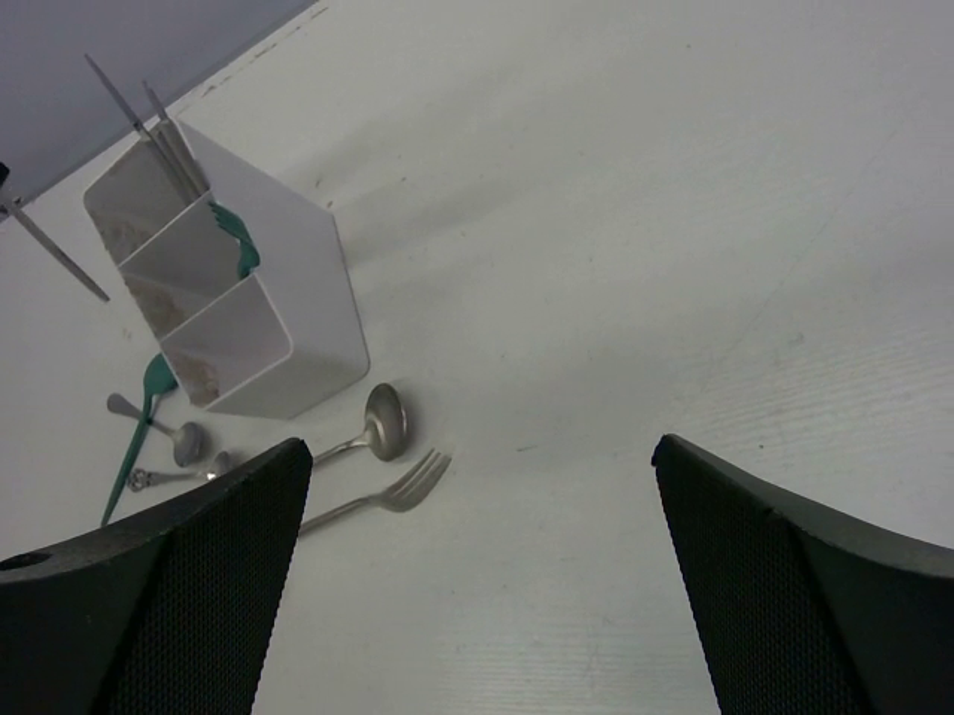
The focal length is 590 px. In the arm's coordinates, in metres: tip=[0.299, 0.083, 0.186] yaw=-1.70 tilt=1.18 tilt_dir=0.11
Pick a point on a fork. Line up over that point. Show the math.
Fork: at (415, 484)
Spot straight below the gripper: (662, 474)
Gap right in the picture ≈ -0.152 m
Gap up in the picture ≈ -0.002 m
Picture right, in the arm's axes = (cos(yaw), sin(yaw)) = (cos(-1.70), sin(-1.70)) = (-0.129, -0.992)
Picture up, in the arm's axes = (-sin(yaw), cos(yaw)) = (0.992, -0.129)
Move = gap right × picture right + gap up × picture up = -0.152 × (-0.129, -0.992) + (-0.002) × (0.992, -0.129) = (0.018, 0.151) m
New position = tip + move = (0.299, 0.083) + (0.018, 0.151) = (0.317, 0.234) m
Length of the move = √(0.018² + 0.151²) = 0.152 m
Lined up before the move (within 0.02 m)? 0.152 ≥ 0.02, so no
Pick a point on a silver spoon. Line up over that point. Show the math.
Silver spoon: at (187, 438)
Spot straight below the gripper: (662, 474)
Gap right in the picture ≈ -0.368 m
Gap up in the picture ≈ 0.039 m
Picture right, in the arm's axes = (cos(yaw), sin(yaw)) = (cos(-1.70), sin(-1.70)) = (-0.129, -0.992)
Picture up, in the arm's axes = (-sin(yaw), cos(yaw)) = (0.992, -0.129)
Move = gap right × picture right + gap up × picture up = -0.368 × (-0.129, -0.992) + 0.039 × (0.992, -0.129) = (0.086, 0.360) m
New position = tip + move = (0.299, 0.083) + (0.086, 0.360) = (0.385, 0.443) m
Length of the move = √(0.086² + 0.360²) = 0.370 m
Lined up before the move (within 0.02 m)? 0.370 ≥ 0.02, so no
